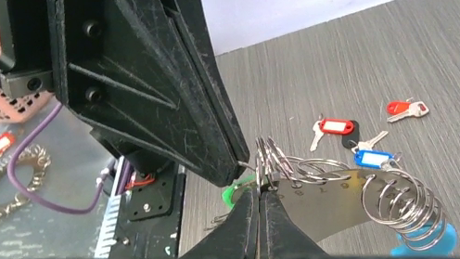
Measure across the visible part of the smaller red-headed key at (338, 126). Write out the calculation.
Actual size ~ 4.6 cm
Edges: (320, 126), (353, 126)
Size in pixels = 353 - 320 = 33 px
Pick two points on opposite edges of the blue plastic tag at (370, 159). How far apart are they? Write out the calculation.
Actual size ~ 4.1 cm
Edges: (354, 157), (387, 161)
Size in pixels = sqrt((387 - 354)**2 + (161 - 157)**2) = 33 px
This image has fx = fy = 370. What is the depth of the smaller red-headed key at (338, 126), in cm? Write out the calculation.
Distance from the camera = focal length * actual size / size in pixels = 370 * 4.6 / 33 = 51.6 cm
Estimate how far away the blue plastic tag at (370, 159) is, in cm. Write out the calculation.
Distance from the camera = focal length * actual size / size in pixels = 370 * 4.1 / 33 = 46.0 cm
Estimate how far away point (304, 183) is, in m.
0.14
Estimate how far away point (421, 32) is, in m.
0.57
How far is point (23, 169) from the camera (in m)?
0.68
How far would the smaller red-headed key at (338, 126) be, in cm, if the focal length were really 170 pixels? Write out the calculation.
Distance from the camera = focal length * actual size / size in pixels = 170 * 4.6 / 33 = 23.7 cm
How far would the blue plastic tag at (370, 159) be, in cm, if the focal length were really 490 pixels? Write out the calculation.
Distance from the camera = focal length * actual size / size in pixels = 490 * 4.1 / 33 = 60.9 cm
